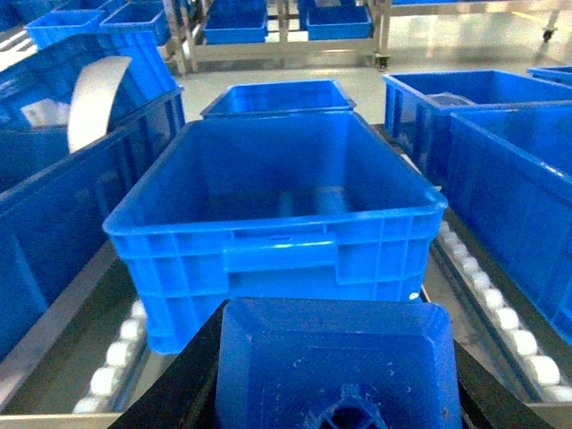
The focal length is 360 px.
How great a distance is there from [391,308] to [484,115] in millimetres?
705

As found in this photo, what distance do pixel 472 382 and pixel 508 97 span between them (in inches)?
45.79

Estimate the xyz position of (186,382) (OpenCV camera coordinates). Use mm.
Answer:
(-19, 28, 64)

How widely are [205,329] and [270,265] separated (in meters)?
0.244

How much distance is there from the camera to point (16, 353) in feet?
1.279

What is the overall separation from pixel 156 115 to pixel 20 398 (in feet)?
2.322

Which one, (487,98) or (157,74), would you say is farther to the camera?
(487,98)

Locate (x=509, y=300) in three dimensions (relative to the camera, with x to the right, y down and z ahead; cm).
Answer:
(28.5, 10.1, 47.6)

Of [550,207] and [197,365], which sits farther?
[550,207]

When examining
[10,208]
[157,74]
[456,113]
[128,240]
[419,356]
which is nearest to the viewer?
[419,356]

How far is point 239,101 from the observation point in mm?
1098

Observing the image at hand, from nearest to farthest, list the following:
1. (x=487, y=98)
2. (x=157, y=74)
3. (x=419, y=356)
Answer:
(x=419, y=356) < (x=157, y=74) < (x=487, y=98)

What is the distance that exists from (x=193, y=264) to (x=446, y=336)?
0.979 feet

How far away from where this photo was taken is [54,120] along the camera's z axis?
2.398 ft

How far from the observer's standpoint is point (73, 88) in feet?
2.301

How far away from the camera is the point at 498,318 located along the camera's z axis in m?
0.440

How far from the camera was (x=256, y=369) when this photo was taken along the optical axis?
0.061 meters

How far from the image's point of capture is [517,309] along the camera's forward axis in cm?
45.9

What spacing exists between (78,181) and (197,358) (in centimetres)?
55.9

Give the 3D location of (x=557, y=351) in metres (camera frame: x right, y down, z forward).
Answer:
(0.296, 0.144, 0.405)

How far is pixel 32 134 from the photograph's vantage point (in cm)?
68.6

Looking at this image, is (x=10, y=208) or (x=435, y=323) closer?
(x=435, y=323)

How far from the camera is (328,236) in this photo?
324 millimetres
